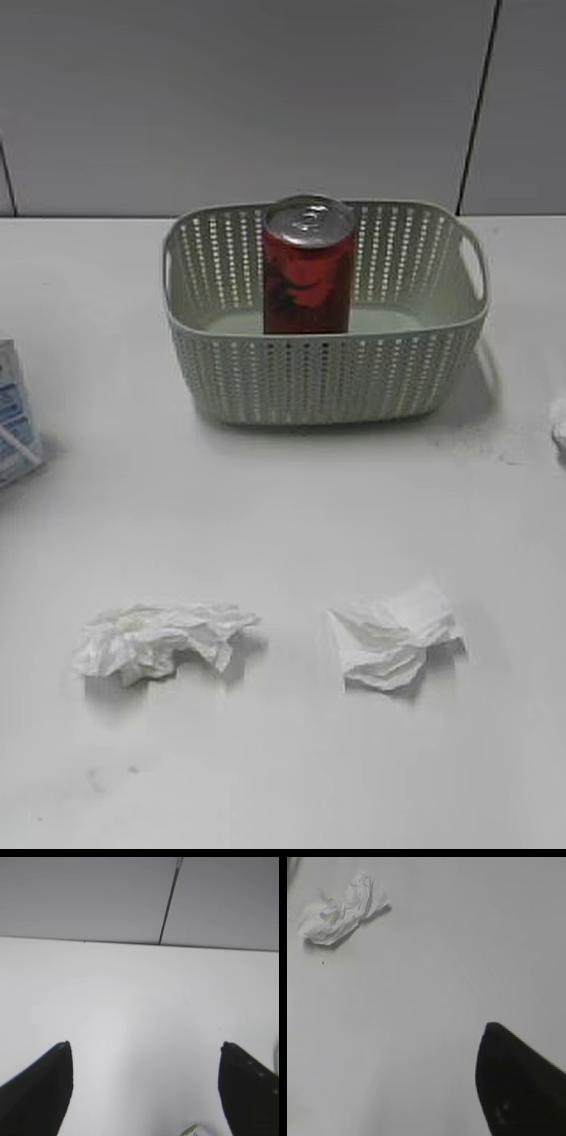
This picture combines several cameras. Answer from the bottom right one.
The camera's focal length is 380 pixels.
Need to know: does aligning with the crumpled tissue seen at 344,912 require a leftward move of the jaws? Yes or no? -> Yes.
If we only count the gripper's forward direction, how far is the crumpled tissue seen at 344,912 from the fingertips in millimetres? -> 280 mm.
